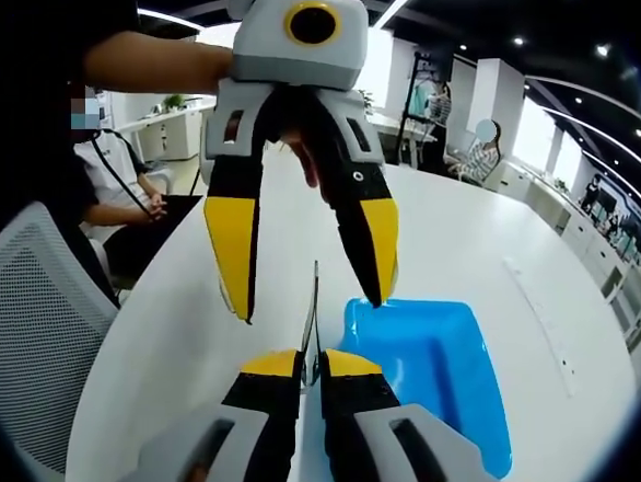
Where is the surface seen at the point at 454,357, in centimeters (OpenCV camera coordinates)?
(12.7, 10.8, 17.1)

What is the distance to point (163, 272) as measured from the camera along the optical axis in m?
0.23

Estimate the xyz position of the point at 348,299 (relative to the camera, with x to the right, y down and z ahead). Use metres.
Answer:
(0.030, 0.063, 0.242)

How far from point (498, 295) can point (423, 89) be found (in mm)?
1791

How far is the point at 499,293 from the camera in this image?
271mm

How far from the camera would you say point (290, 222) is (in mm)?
350

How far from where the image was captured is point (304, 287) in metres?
0.25

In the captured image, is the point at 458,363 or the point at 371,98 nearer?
the point at 458,363

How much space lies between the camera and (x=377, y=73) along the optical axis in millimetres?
3163

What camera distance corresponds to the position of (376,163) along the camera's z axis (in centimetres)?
11.9

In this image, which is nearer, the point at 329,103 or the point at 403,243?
the point at 329,103

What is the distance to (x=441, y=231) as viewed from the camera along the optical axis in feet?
1.28

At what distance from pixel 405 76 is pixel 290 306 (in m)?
4.36

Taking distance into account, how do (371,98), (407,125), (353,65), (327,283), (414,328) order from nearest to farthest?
(353,65) → (414,328) → (327,283) → (407,125) → (371,98)

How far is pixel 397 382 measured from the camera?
0.542ft

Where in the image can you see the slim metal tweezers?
(312,330)

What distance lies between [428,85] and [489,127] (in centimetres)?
66.5

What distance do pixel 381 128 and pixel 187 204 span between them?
1787 millimetres
